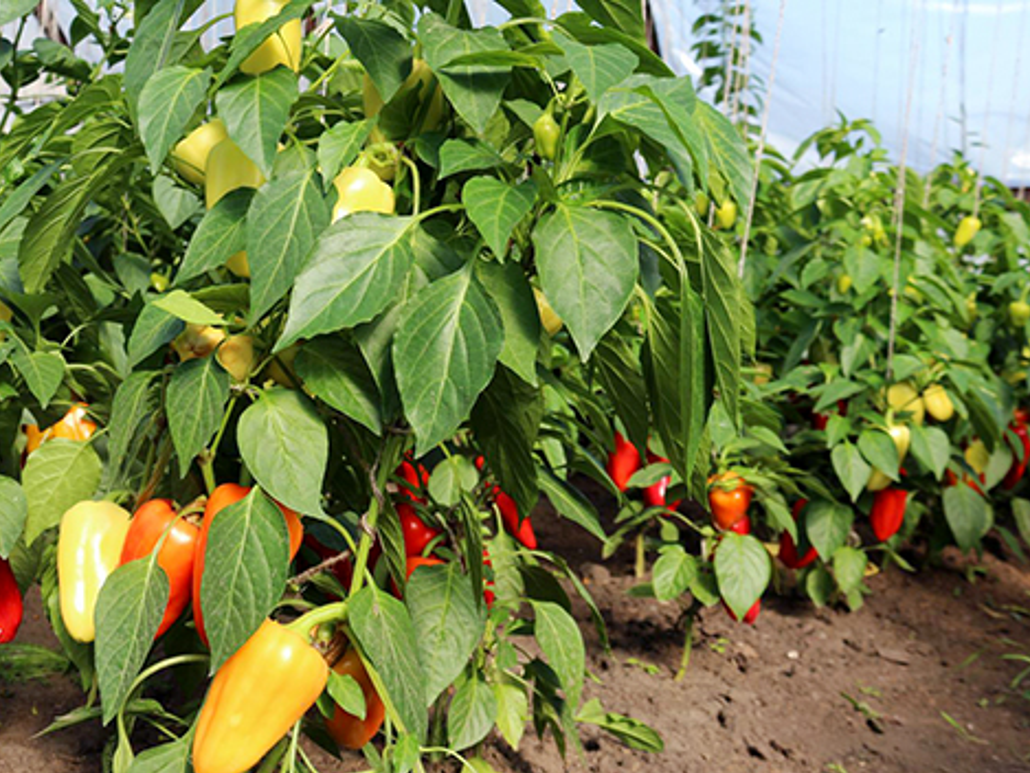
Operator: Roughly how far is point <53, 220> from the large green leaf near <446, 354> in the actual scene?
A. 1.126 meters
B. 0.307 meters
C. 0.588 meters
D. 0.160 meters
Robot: B
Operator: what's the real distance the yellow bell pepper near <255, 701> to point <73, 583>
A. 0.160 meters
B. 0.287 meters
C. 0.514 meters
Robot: A
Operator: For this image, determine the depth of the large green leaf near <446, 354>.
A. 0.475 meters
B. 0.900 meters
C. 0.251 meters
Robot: B
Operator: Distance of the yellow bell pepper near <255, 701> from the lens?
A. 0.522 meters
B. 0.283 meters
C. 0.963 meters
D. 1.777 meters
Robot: C
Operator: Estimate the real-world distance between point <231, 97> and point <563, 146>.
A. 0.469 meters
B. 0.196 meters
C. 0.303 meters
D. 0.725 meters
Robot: B
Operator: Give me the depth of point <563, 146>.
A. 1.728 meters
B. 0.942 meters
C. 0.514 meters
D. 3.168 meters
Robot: B
